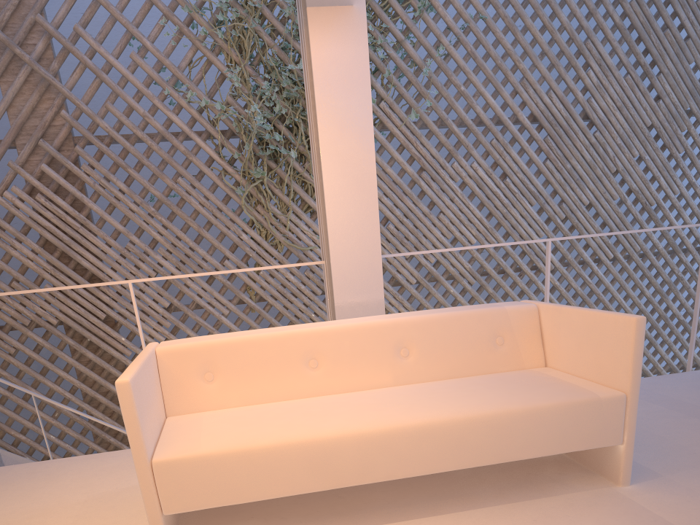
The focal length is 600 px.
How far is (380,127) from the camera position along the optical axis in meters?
3.61

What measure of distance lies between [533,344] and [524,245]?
2370 mm

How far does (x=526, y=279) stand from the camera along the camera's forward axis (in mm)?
5170

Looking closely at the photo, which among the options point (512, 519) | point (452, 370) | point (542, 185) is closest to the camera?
point (512, 519)

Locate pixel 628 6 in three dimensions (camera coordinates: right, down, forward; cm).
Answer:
(149, -127, 396)

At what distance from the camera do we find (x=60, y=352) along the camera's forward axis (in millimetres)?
3036

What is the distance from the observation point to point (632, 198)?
5.33 meters

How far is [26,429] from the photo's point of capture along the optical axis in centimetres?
302

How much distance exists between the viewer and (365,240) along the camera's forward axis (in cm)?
185

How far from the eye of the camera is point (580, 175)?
391cm

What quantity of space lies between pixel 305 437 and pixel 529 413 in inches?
17.3

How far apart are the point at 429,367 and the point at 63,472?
107cm

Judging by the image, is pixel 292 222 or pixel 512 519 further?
pixel 292 222

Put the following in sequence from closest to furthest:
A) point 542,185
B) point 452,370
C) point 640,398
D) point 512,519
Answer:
point 512,519
point 452,370
point 640,398
point 542,185

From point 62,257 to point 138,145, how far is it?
1.63 meters

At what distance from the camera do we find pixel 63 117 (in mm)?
3094

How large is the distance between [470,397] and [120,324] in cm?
242

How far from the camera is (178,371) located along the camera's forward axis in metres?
1.37

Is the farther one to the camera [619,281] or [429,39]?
[429,39]

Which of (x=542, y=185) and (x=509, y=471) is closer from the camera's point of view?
(x=509, y=471)

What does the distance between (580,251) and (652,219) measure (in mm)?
539

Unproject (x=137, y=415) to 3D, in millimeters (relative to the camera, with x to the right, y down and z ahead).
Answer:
(-365, 246, 1009)

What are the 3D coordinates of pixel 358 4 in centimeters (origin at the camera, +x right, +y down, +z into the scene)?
(2, -59, 184)
